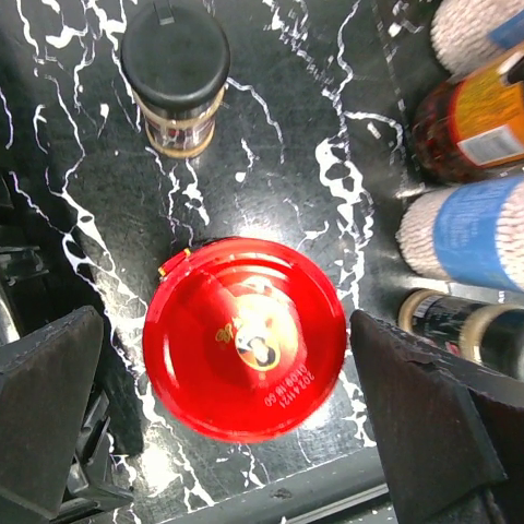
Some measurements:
**Question:** The sauce bottle at (512,115): left or right of the hand? Reply in plain English.
**Answer:** Going by the photo, right.

**Question:** How much farther forward along the gripper's axis is the sauce bottle at (512,115) than the fingertips? In centimetres, please. Reply in plain English.
**Answer:** 9.3cm forward.

